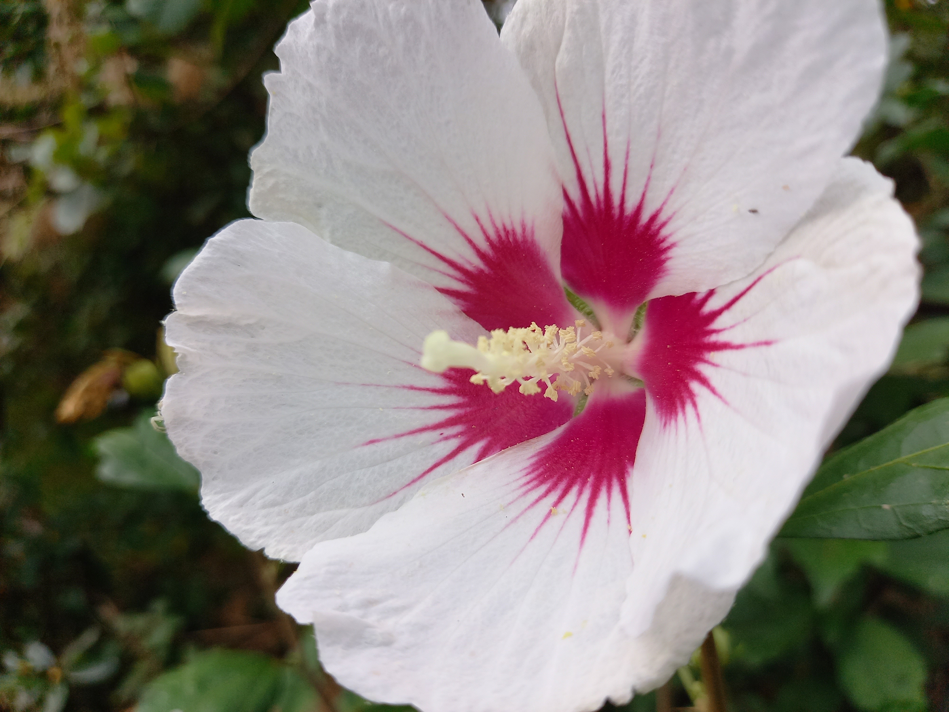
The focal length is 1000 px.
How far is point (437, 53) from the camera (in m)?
0.126
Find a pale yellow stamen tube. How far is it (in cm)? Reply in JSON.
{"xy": [524, 358], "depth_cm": 13.4}
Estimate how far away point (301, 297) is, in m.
0.134
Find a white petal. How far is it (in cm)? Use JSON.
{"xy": [764, 386], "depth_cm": 10.8}
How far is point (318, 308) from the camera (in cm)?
13.4
